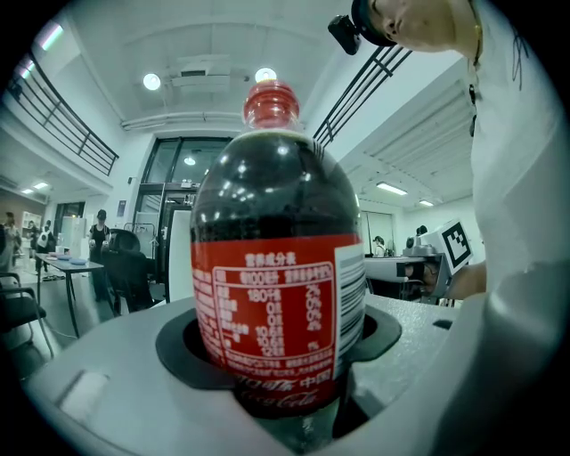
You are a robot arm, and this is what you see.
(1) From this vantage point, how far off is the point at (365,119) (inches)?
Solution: 55.6 inches.
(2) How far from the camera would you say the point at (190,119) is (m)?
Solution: 2.599 meters.
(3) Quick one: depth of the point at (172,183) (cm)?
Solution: 286.0 centimeters.
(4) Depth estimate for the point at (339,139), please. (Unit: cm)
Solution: 204.6 centimeters.
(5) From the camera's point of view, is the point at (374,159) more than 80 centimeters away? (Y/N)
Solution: Y.
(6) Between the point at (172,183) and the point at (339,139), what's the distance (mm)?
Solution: 4052 millimeters.
